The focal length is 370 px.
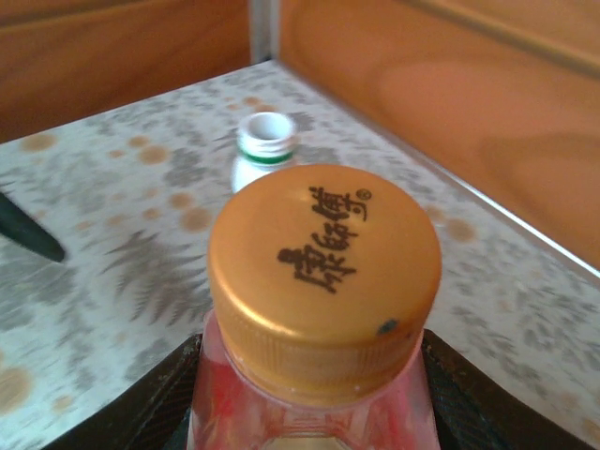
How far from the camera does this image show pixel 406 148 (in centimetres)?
56.6

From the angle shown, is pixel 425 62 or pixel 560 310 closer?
pixel 560 310

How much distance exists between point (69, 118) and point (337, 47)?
1.564 ft

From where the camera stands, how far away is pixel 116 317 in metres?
0.36

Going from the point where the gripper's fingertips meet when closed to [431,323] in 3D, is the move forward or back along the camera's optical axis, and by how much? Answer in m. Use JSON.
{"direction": "forward", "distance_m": 0.277}

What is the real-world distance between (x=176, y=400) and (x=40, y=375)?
1.145ft

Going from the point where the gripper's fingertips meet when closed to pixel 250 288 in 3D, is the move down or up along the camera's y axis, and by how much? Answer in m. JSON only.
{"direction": "up", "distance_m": 0.023}

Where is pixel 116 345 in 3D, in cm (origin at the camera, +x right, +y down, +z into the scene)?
(-17.5, 11.1, 34.3)

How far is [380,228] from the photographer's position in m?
0.07

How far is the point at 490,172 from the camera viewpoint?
1.669 ft

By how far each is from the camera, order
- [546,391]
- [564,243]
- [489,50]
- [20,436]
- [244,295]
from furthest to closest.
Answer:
[564,243] > [489,50] > [546,391] > [20,436] > [244,295]

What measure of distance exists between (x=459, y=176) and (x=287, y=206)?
544 millimetres

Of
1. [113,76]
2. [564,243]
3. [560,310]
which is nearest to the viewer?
[560,310]

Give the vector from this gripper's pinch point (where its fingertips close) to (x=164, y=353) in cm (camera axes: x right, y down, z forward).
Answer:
(-13.0, 8.5, 24.4)

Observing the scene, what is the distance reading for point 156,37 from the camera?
2.087 feet

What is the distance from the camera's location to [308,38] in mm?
680

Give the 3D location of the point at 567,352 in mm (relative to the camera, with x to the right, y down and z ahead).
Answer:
(266, 123, 361)

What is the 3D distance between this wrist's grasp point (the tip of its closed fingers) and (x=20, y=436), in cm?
32.9

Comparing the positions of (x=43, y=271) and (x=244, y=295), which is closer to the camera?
(x=244, y=295)

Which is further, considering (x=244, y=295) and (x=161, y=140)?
(x=161, y=140)

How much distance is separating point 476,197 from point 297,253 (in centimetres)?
50.4

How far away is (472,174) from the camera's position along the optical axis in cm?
53.4

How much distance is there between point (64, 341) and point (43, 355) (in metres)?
0.02

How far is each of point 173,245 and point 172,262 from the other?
0.082 ft

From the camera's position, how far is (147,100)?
61.5 cm

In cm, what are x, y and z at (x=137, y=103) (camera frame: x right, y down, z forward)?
(-27.5, -20.9, 60.7)

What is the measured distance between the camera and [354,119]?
2.002 feet
